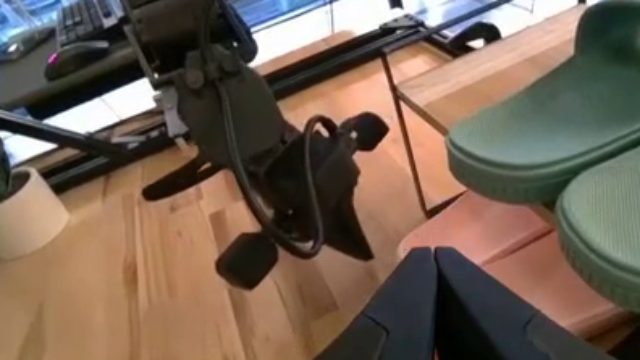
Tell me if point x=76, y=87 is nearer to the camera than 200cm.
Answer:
Yes
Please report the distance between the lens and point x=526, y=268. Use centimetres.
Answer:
About 40.5cm.
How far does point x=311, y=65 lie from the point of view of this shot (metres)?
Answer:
Point x=311, y=65 sits about 0.850m away.
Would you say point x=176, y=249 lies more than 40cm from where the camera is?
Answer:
Yes
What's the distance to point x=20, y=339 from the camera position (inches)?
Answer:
It's 22.0in away.
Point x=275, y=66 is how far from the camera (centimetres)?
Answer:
89.1cm.
